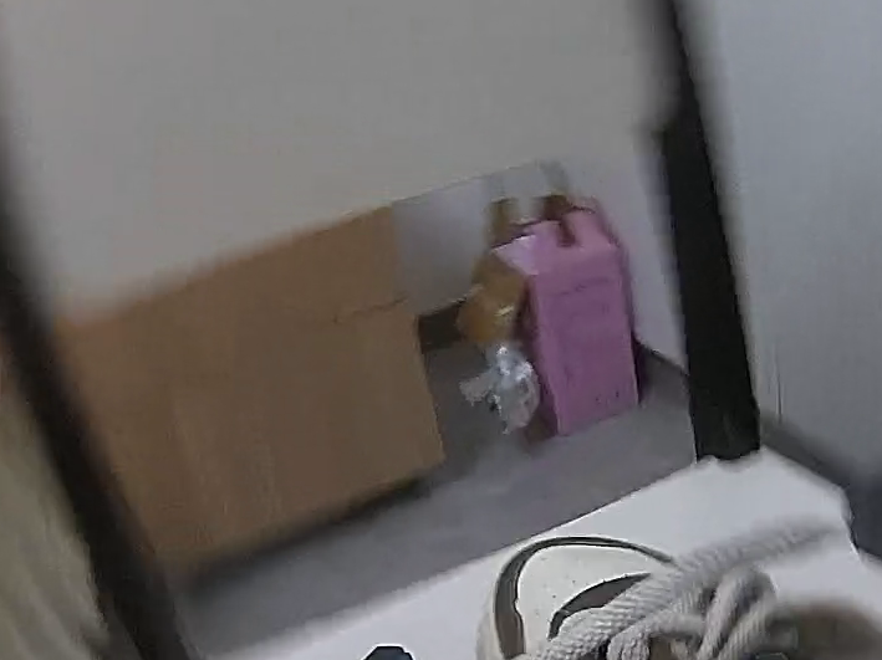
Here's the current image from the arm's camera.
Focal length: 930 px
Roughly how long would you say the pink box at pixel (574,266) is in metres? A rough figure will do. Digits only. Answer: 0.3
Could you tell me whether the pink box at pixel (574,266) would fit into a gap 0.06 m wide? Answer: No.
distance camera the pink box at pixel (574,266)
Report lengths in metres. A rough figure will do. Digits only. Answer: 1.2
